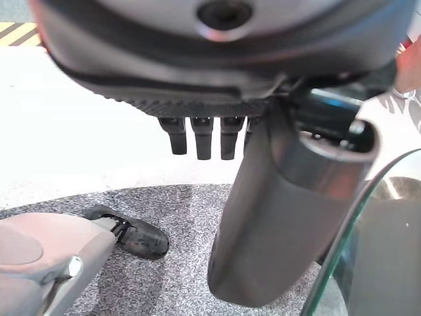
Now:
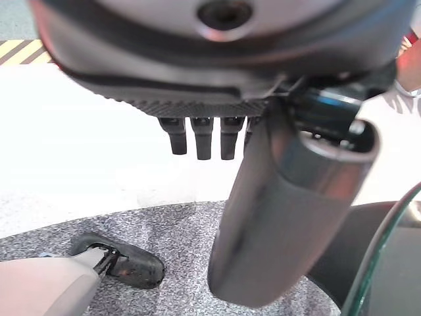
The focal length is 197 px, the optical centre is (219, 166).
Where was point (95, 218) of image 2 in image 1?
[106, 193]
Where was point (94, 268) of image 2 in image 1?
[110, 231]
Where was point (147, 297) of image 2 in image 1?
[152, 267]
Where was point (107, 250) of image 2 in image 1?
[118, 221]
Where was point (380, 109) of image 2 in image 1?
[374, 109]
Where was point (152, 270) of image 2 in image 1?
[158, 243]
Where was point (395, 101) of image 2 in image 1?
[387, 102]
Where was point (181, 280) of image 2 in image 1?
[184, 254]
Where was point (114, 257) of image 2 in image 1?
[125, 226]
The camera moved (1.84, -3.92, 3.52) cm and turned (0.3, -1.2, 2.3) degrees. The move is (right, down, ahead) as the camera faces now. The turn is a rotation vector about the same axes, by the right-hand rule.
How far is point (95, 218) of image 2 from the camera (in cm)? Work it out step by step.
Same point in image 1: (106, 193)
Lens distortion: small
Corrected for the turn = (106, 193) rotated by (-0.3, 1.2, -2.3) degrees = (113, 198)
Disparity in y = 198 - 218 = -20 px
Pixels from centre = 198 - 166 = 32 px
Depth = (focal length × move down - pixels from centre × move ahead) / disparity = (197 × (-3.92) - 32 × 3.52) / (-20) = (-772.24 - 112.64) / (-20) = -884.88 / (-20) = 44.2 cm
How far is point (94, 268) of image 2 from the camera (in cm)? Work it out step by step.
Same point in image 1: (110, 231)
Lens distortion: small
Corrected for the turn = (110, 231) rotated by (-0.3, 1.2, -2.3) degrees = (118, 236)
Disparity in y = 236 - 268 = -32 px
Pixels from centre = 236 - 166 = 70 px
Depth = (focal length × move down - pixels from centre × move ahead) / disparity = (197 × (-3.92) - 70 × 3.52) / (-32) = (-772.24 - 246.4) / (-32) = -1018.64 / (-32) = 31.8 cm
